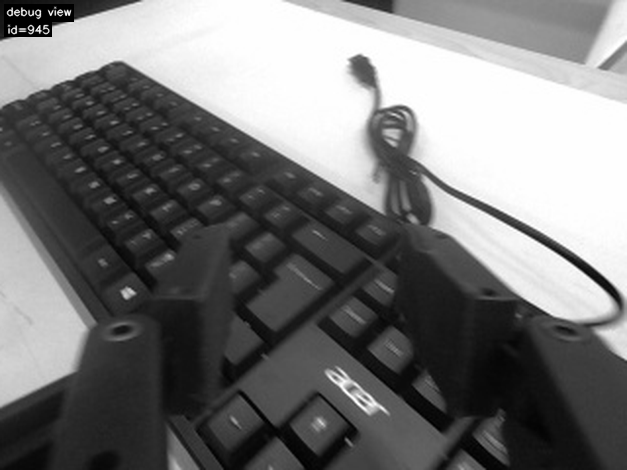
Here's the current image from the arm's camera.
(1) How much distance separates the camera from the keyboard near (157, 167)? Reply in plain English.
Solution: Along the camera's viewing axis, the keyboard near (157, 167) is 0.230 m out.
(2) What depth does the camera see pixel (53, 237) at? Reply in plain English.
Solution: The range from the camera to pixel (53, 237) is 0.199 m.
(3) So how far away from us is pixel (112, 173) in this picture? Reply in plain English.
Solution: The range from the camera to pixel (112, 173) is 0.227 m.
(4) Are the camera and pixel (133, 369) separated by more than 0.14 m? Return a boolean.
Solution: False
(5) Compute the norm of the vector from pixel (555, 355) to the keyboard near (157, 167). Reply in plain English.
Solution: The distance separating pixel (555, 355) and the keyboard near (157, 167) is roughly 0.213 m.
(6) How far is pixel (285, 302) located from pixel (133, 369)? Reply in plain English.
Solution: The distance from pixel (285, 302) to pixel (133, 369) is 0.108 m.
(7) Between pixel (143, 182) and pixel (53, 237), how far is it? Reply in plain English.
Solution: Between pixel (53, 237) and pixel (143, 182), the distance is 0.052 m.
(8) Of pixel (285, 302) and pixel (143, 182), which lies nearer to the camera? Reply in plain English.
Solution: In the comparison between pixel (285, 302) and pixel (143, 182), the closer to the camera is pixel (285, 302).
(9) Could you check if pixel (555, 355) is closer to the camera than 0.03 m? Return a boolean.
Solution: False
